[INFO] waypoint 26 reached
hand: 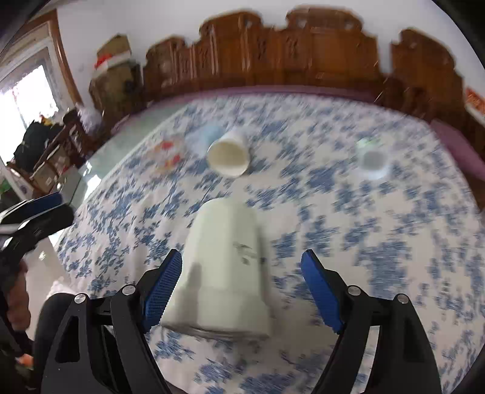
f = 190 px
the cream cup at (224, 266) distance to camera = 138 mm.
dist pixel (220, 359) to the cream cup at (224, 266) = 112 mm.
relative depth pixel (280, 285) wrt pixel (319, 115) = -263 mm.
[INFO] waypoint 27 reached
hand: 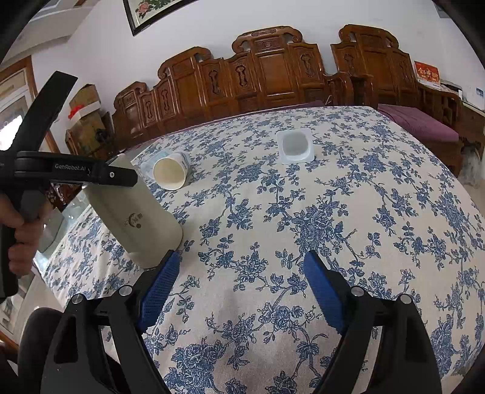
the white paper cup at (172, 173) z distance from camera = 356 mm.
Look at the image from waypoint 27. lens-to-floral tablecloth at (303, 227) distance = 212 mm.
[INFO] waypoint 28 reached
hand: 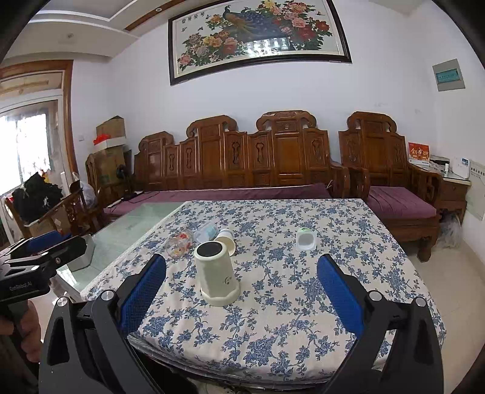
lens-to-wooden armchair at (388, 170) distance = 1246 mm.
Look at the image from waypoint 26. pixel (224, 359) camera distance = 142 mm.
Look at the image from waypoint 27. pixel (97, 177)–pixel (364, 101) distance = 978 mm.
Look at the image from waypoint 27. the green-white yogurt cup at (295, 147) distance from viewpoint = 312 mm.
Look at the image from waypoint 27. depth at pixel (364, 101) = 636 mm.
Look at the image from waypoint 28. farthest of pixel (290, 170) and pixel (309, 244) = Pixel (290, 170).
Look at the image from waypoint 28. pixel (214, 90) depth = 1554 mm.
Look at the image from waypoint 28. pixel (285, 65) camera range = 1301 mm.
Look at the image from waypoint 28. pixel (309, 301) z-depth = 358 mm.
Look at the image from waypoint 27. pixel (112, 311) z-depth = 54 mm.
